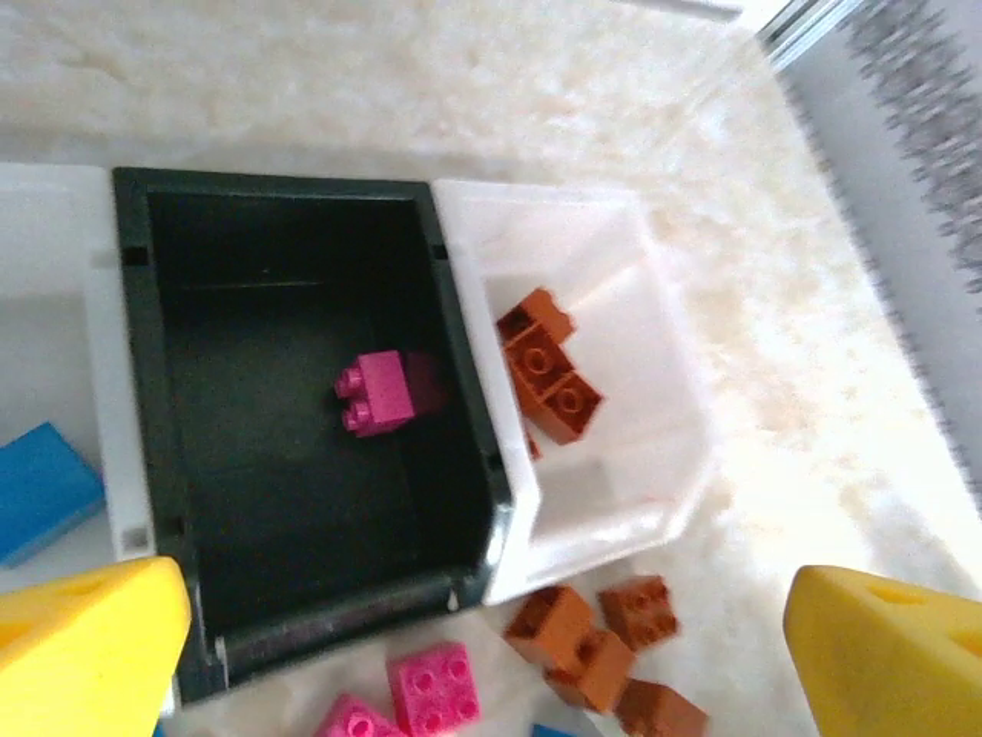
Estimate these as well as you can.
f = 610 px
Counting only the direction the gripper points, the black tray located at 276,507 is ahead of the jaw tips by 0.141 m.
The off-center distance of the magenta brick located at 379,393 from the gripper centerline is 0.047 m left.
The left-right offset of the black tray located at 276,507 with respect to the end effector is 0.091 m left.
The fingertips would draw level with the magenta brick located at 379,393 after a forward move of 0.167 m.
